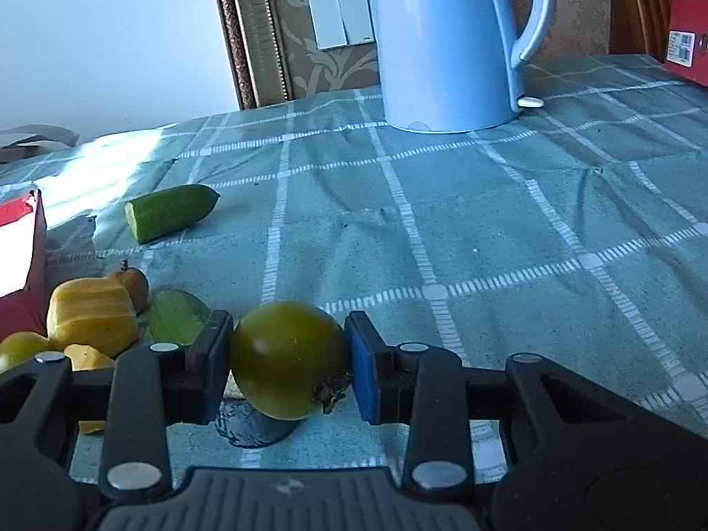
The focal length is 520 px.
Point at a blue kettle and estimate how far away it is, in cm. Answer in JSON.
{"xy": [446, 14], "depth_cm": 45.2}
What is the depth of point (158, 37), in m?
0.801
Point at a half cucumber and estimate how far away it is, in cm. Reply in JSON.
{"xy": [171, 210], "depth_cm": 37.9}
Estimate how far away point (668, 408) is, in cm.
15.0
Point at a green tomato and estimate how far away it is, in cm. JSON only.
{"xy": [290, 358], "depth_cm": 12.1}
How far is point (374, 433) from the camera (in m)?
0.183
